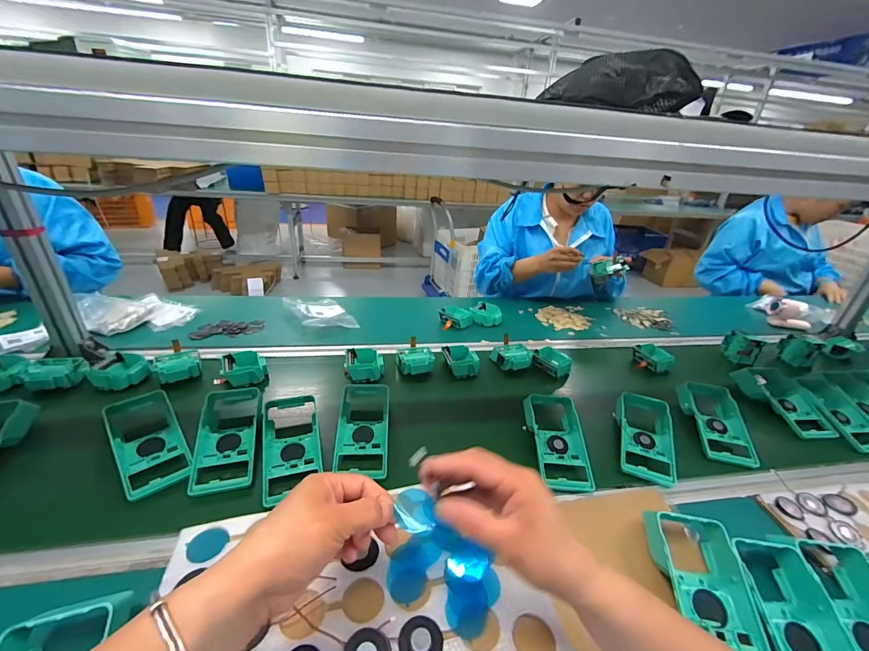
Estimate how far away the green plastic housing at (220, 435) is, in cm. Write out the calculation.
Edges: (230, 389), (217, 493)
Real size ≈ 16.4 cm
Apparent size = √((230 − 217)² + (493 − 389)²) = 105 px
Focal length ≈ 370 px
Distance = focal length × real size ÷ apparent size = 370 × 16.4 ÷ 105 = 57.8 cm
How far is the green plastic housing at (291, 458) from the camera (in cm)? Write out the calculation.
Edges: (275, 399), (275, 506)
Real size ≈ 16.8 cm
Apparent size = 506 − 399 = 107 px
Distance = focal length × real size ÷ apparent size = 370 × 16.8 ÷ 107 = 58.1 cm
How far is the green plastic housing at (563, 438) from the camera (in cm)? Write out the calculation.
Edges: (545, 395), (571, 493)
Real size ≈ 17.2 cm
Apparent size = √((571 − 545)² + (493 − 395)²) = 101 px
Distance = focal length × real size ÷ apparent size = 370 × 17.2 ÷ 101 = 63.0 cm
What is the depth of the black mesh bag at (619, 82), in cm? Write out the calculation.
Edges: (559, 78), (702, 93)
Real size ≈ 18.9 cm
Apparent size = √((702 − 559)² + (93 − 78)²) = 144 px
Distance = focal length × real size ÷ apparent size = 370 × 18.9 ÷ 144 = 48.6 cm
